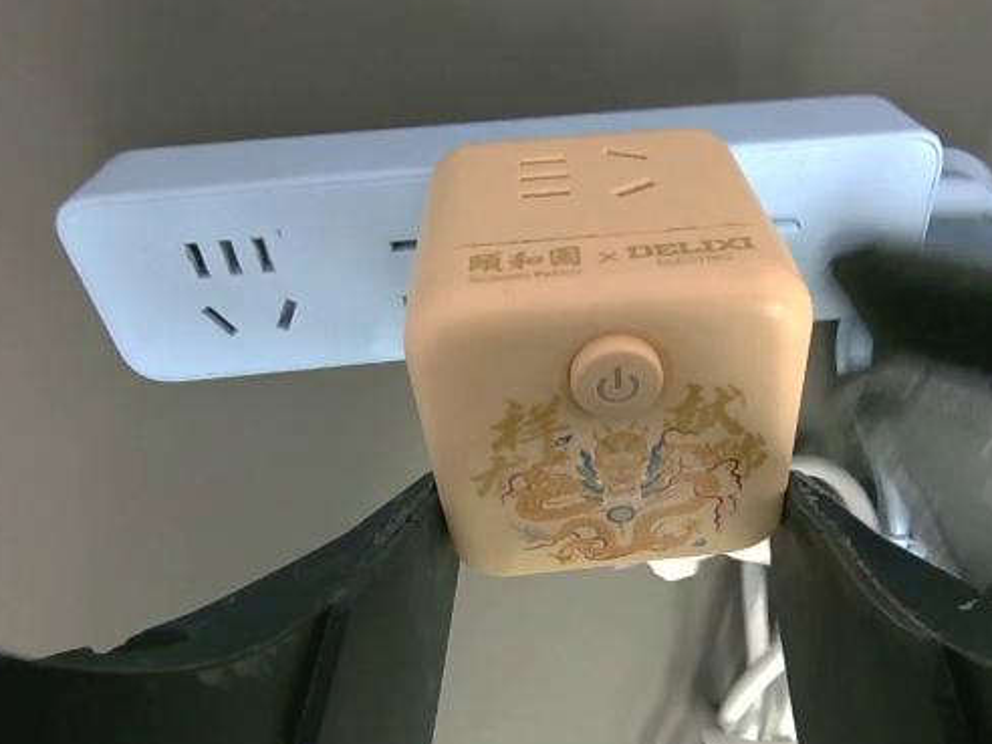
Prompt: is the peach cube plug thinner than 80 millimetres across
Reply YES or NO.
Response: YES

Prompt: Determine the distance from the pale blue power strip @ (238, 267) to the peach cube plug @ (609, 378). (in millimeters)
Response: approx. 95 millimetres

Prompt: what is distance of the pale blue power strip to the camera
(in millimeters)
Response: approx. 162 millimetres

